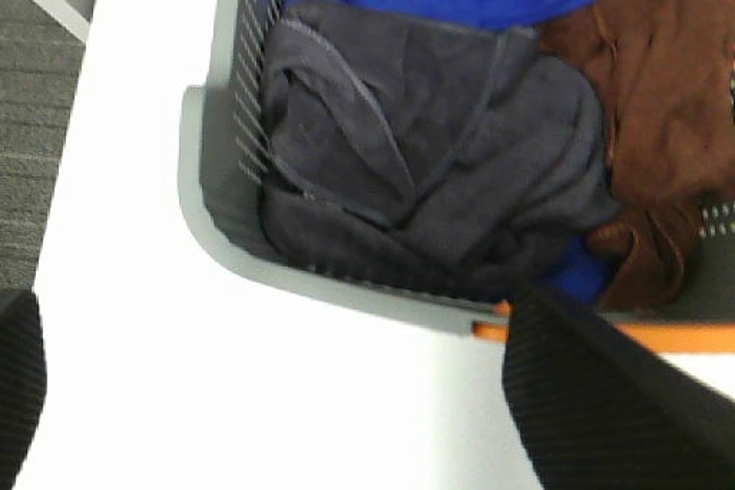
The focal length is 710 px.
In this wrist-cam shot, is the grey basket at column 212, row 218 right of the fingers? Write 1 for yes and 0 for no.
0

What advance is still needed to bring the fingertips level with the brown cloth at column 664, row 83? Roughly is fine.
Projected onto the approach axis, the distance from the fingertips to the brown cloth at column 664, row 83 comes to 26 cm.

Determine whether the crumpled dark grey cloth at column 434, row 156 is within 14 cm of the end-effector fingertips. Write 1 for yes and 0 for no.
0

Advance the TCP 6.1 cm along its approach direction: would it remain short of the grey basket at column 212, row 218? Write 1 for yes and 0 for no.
1

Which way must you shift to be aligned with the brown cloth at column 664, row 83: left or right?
Compared with the jaws, the brown cloth at column 664, row 83 is off to the right.

